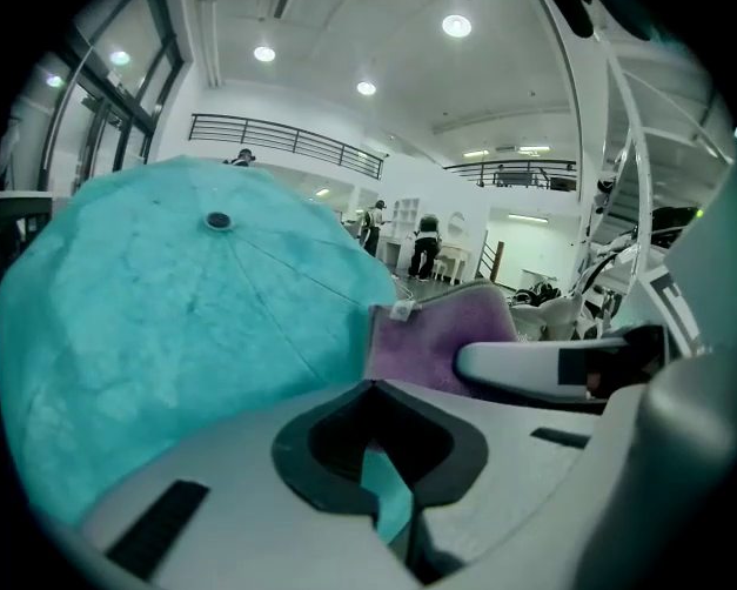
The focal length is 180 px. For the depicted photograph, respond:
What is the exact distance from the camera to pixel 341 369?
141 millimetres

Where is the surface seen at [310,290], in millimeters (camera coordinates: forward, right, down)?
(159, -53, -4)

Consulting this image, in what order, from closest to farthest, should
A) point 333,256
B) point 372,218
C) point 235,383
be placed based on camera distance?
point 235,383, point 333,256, point 372,218

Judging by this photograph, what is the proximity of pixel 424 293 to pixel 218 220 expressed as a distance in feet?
7.95

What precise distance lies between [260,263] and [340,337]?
95 mm

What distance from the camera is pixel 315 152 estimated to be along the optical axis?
4298mm

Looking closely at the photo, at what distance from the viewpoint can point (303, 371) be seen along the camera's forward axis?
11.8 centimetres

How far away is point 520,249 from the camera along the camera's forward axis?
4261 mm

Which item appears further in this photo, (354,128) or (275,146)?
(354,128)

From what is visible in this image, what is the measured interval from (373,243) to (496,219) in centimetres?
415.1

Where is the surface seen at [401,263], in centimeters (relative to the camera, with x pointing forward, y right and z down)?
(416.2, 78.9, -74.9)

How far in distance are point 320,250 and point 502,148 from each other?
9350 millimetres

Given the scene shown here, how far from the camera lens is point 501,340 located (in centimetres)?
10.3

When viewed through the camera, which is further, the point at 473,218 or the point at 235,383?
the point at 473,218

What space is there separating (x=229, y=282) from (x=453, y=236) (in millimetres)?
4304

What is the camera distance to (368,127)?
4.72m

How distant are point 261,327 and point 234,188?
18.0 cm

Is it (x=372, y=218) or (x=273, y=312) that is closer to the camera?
(x=273, y=312)

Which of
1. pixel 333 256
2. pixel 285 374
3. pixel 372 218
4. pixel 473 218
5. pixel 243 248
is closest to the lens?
pixel 285 374

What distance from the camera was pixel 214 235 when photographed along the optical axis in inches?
4.52

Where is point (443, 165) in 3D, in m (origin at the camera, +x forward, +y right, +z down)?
(6.846, 3.542, -6.129)

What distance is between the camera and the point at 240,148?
3.18m

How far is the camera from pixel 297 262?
6.49 inches
